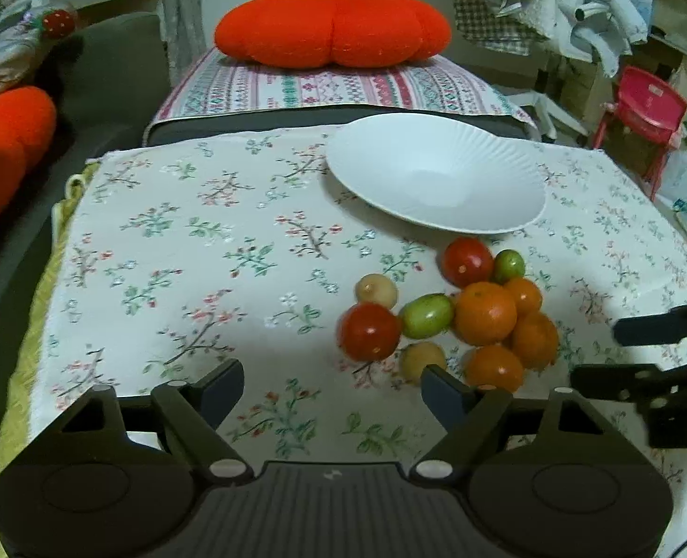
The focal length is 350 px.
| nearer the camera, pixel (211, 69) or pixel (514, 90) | Pixel (211, 69). |
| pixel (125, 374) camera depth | 19.0 centimetres. |
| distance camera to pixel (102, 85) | 36.0 centimetres. |
